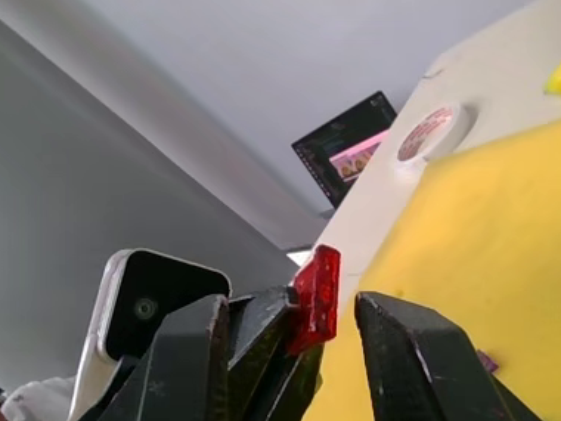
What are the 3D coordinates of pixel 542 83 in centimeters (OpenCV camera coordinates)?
(24.0, -11.5, 55.9)

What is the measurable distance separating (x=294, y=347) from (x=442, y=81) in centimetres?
71.9

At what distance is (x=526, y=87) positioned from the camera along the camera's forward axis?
22.87 inches

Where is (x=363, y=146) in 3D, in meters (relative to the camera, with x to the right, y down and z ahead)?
(0.155, -0.117, 1.116)

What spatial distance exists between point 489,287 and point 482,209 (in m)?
0.096

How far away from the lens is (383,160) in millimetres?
756

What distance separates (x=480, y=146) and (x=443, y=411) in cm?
50.6

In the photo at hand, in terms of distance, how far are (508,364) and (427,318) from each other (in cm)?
26.4

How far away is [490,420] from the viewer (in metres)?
0.064

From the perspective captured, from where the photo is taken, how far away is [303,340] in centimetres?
10.1

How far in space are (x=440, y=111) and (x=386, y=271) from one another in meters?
0.254

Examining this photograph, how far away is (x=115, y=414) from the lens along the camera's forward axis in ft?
0.214

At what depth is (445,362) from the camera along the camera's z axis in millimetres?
72

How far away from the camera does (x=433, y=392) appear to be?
6.8 cm

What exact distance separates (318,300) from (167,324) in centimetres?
3.0

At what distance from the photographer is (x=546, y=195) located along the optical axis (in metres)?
0.403

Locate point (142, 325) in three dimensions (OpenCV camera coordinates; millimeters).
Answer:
(-47, 40, 195)

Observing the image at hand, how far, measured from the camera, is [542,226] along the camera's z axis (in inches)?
15.11
